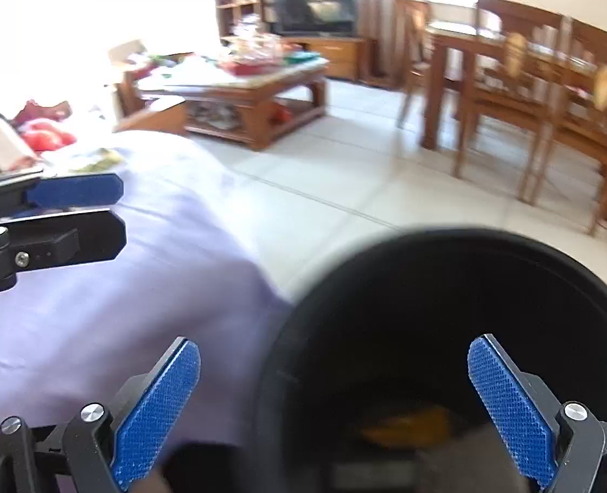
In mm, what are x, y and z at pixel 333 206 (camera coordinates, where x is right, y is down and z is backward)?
(131, -177, -1473)

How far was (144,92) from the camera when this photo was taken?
226.9 centimetres

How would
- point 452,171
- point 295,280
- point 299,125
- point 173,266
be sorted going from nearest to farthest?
point 173,266
point 295,280
point 452,171
point 299,125

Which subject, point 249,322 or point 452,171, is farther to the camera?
point 452,171

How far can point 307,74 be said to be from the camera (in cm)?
200.3

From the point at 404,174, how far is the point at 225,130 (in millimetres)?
1172

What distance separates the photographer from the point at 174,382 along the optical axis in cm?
9.0

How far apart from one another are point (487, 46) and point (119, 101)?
2.980 metres

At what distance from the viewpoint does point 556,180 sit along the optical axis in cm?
157.2

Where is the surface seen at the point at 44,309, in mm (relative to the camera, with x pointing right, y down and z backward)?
(-208, 48, -206)

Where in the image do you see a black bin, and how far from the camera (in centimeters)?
(459,267), 22.3 centimeters

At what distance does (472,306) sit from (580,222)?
1.657 meters

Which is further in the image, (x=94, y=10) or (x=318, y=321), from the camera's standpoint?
(x=94, y=10)

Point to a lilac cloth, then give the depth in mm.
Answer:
(155, 267), 235 mm

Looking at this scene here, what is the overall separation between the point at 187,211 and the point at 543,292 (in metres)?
0.298

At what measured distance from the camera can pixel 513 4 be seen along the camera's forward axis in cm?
89.4

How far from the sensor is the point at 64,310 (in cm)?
20.3

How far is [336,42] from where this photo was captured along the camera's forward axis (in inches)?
111.71

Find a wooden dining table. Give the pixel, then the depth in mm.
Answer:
(541, 50), 1029 mm

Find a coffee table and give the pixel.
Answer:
(242, 99)

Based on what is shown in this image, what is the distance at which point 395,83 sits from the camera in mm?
2818
